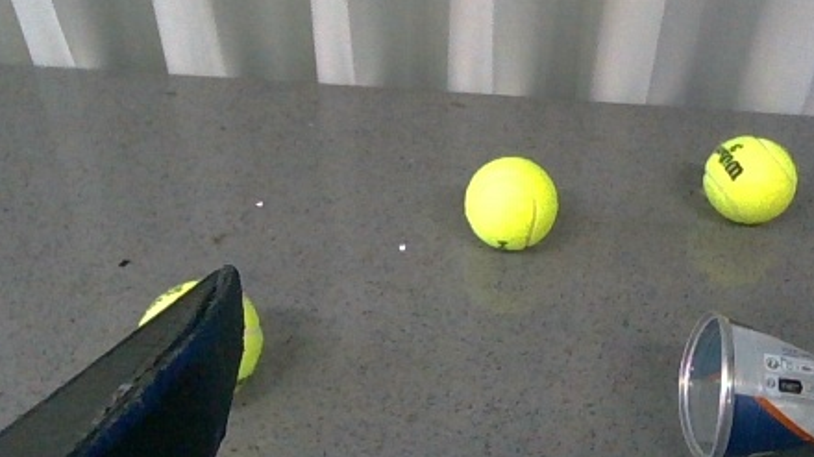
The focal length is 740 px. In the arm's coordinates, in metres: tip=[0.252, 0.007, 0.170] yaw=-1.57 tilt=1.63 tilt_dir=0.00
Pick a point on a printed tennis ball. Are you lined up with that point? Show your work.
Printed tennis ball: pixel (511, 198)
Going straight down, the gripper lands: below the picture
Error right in the picture ≈ 0.027 m
Error up in the picture ≈ 0.365 m
Picture right, in the arm's axes = (cos(yaw), sin(yaw)) = (cos(-1.57), sin(-1.57)) = (0.001, -1.000)
Picture up, in the arm's axes = (-sin(yaw), cos(yaw)) = (1.000, 0.001)
Move = error right · picture right + error up · picture up = 0.027 · (0.001, -1.000) + 0.365 · (1.000, 0.001) = (0.365, -0.027) m
Goal = tip + move = (0.252, 0.007) + (0.365, -0.027) = (0.617, -0.020) m
Distance to move = √(0.365² + (-0.027)²) = 0.366 m
Lined up (within 0.02 m)? 0.366 ≥ 0.02, so no
